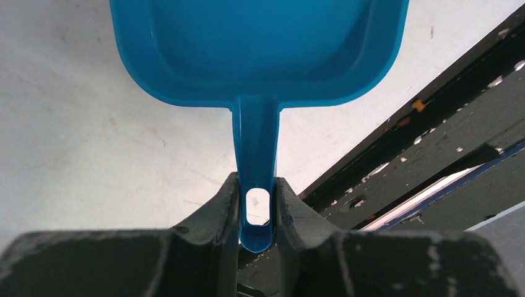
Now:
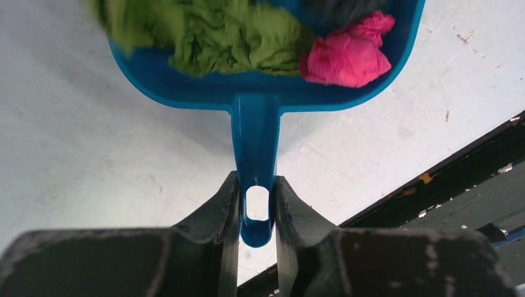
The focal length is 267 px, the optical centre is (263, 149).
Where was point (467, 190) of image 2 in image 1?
[459, 110]
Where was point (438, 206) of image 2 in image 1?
[432, 130]
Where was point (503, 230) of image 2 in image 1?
[498, 148]
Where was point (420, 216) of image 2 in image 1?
[416, 142]
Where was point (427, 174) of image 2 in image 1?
[420, 101]
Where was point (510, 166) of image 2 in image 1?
[500, 79]
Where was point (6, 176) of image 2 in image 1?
[19, 145]
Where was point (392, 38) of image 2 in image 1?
moved
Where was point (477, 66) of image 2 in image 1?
out of view
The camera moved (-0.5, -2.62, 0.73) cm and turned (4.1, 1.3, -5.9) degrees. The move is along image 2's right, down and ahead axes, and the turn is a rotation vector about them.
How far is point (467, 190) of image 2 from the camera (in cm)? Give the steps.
In image 1: (459, 110)
Lens distortion: small
Without the rotation = (459, 110) rotated by (-4.1, -1.3, 5.9) degrees = (451, 149)
Disparity in y = 149 - 190 = -41 px
Pixels from centre = 149 - 149 = 0 px
Depth = (focal length * move down - pixels from centre * move ahead) / disparity = (267 * (-2.62) - 0 * 0.73) / (-41) = (-699.54 - 0) / (-41) = -699.54 / (-41) = 17.1 cm
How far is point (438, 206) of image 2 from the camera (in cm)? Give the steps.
In image 1: (432, 130)
Lens distortion: small
Without the rotation = (432, 130) rotated by (-4.1, -1.3, 5.9) degrees = (424, 166)
Disparity in y = 166 - 206 = -40 px
Pixels from centre = 166 - 149 = 17 px
Depth = (focal length * move down - pixels from centre * move ahead) / disparity = (267 * (-2.62) - 17 * 0.73) / (-40) = (-699.54 - 12.41) / (-40) = -711.95 / (-40) = 17.8 cm
